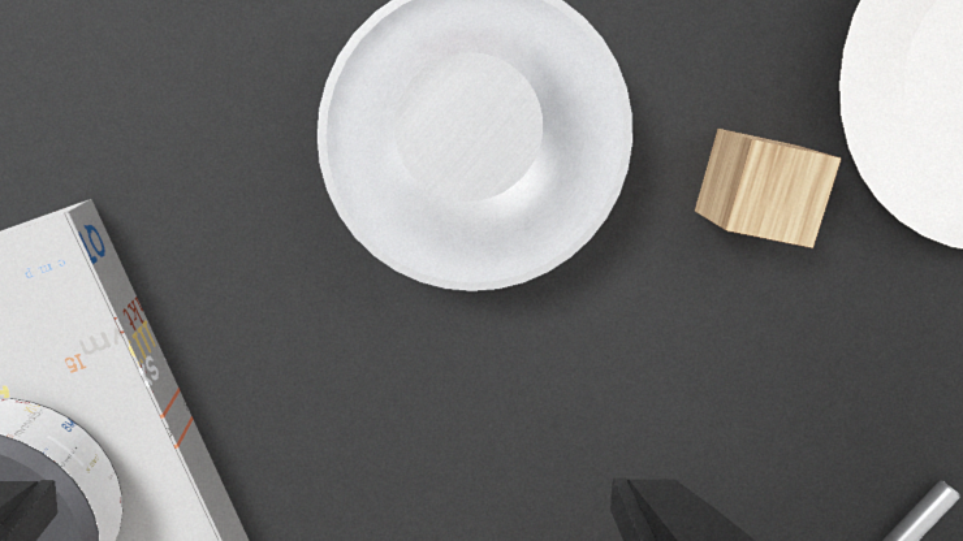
From the end effector fingertips to the bowl at [474, 133] it is 0.23 metres.
Aligning the TCP with the book at [61, 356] requires a shift to the left.
The z-distance from the camera to the can at [11, 453] is 0.29 metres.
For the TCP to aim directly at the block at [767, 187], the required in-plane correction is 0.14 metres right and 0.01 metres up.
In the photo, the can at [11, 453] is found to the left of the gripper.
